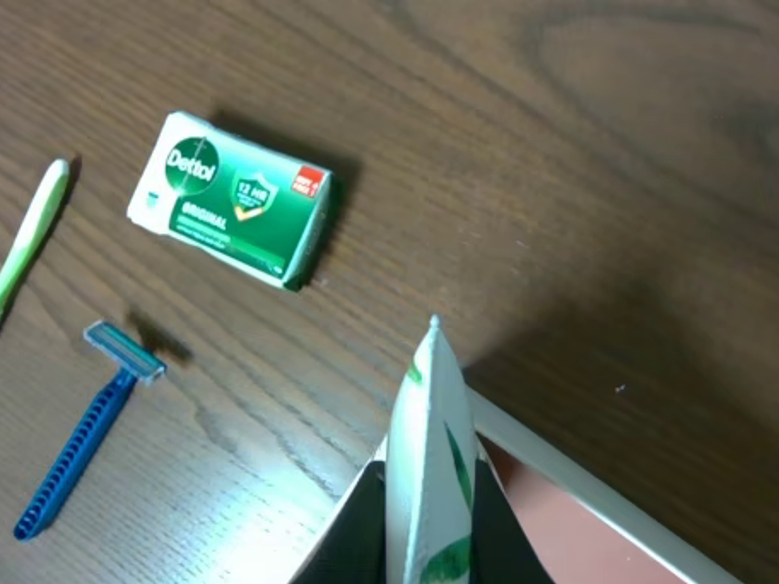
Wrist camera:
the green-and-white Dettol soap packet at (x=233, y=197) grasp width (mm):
52
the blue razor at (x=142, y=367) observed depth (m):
0.259
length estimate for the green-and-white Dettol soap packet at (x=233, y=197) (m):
0.088
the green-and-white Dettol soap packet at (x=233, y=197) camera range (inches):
9.6
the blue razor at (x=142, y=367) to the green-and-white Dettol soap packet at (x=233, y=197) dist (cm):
9.2
